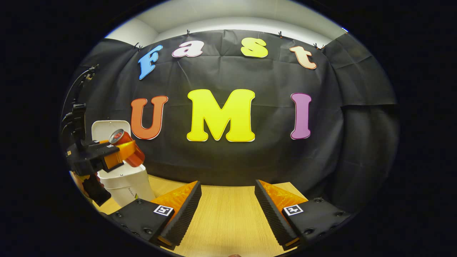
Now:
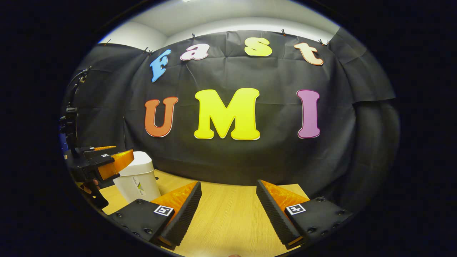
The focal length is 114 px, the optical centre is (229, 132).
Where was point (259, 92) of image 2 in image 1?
[255, 94]
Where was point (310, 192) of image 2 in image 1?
[302, 190]
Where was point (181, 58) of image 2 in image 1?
[173, 54]
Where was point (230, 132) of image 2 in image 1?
[225, 134]
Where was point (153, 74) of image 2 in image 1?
[141, 70]
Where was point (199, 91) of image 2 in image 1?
[191, 91]
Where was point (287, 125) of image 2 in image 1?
[281, 126]
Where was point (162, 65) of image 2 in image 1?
[151, 62]
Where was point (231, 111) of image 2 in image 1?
[226, 113]
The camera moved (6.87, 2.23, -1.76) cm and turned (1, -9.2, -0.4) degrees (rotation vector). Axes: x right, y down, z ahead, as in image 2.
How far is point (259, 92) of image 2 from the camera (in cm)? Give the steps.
Same point in image 1: (255, 94)
Lens distortion: too large to triangulate
Estimated depth ≈ 58.4 cm
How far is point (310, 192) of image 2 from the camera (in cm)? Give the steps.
Same point in image 1: (302, 190)
Lens distortion: too large to triangulate
Estimated depth ≈ 58.2 cm
